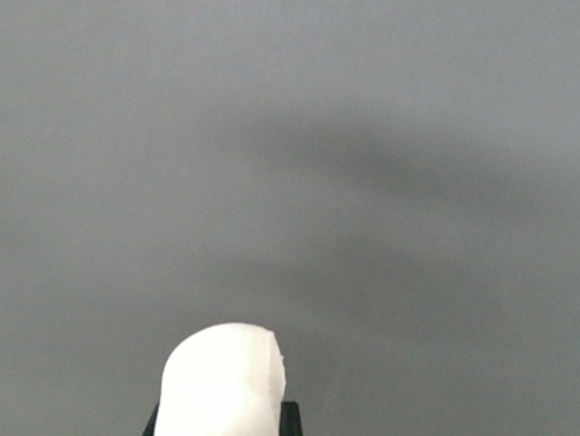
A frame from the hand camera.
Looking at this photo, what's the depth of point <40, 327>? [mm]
420
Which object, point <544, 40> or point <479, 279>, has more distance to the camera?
point <479, 279>
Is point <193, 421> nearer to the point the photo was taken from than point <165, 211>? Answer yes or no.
yes
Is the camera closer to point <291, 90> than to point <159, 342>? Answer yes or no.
yes
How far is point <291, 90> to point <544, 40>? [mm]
154
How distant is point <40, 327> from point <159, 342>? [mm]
97
